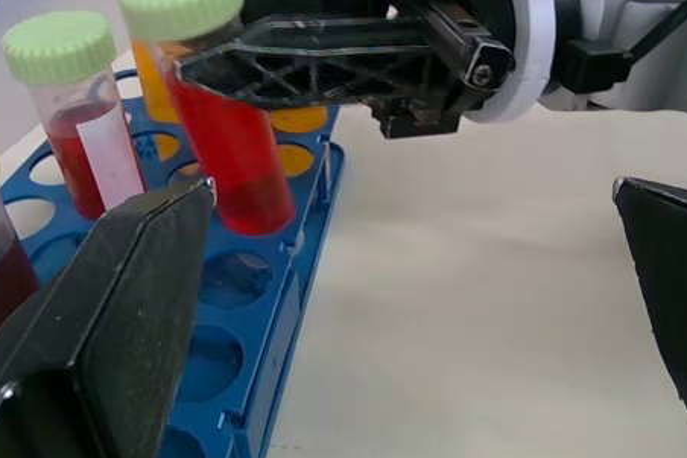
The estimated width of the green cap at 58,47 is 3.3 centimetres.
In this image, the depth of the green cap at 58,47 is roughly 19.4 centimetres.
